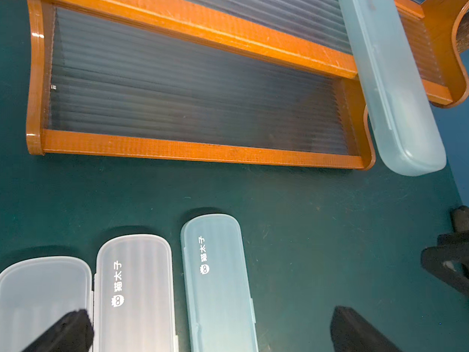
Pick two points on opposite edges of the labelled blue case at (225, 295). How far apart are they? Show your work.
True span: about 7.3 cm
Opposite edges: (187, 299), (249, 293)
Apparent span = sqrt((249 - 187)^2 + (299 - 293)^2) = 62 px
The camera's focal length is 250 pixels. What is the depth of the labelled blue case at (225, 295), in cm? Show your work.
Depth = focal length * true span / apparent span = 250 * 7.3 / 62 = 29.4 cm
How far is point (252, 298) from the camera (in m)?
0.29
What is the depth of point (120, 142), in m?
0.27
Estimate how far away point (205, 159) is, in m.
0.31
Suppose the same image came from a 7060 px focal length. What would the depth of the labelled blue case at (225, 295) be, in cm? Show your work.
Depth = focal length * true span / apparent span = 7060 * 7.3 / 62 = 831.3 cm
